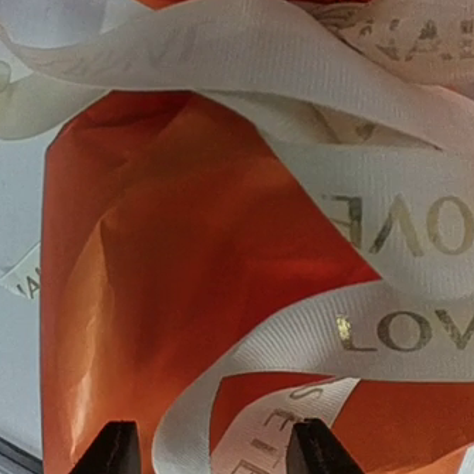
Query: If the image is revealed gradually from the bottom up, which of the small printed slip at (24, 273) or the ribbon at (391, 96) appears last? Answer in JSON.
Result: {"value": "the ribbon"}
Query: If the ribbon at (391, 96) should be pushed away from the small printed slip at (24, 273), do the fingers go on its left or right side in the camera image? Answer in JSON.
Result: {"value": "left"}
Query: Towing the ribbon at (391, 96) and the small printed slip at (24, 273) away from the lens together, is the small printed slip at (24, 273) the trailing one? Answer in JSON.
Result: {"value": "no"}
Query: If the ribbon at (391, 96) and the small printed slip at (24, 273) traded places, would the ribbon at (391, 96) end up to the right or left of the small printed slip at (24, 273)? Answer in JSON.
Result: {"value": "left"}
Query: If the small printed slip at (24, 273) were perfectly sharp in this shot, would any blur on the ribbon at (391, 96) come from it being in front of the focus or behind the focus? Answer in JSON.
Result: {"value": "in front of the focus"}
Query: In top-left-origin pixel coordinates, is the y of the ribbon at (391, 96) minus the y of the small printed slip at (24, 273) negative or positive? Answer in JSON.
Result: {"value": "negative"}
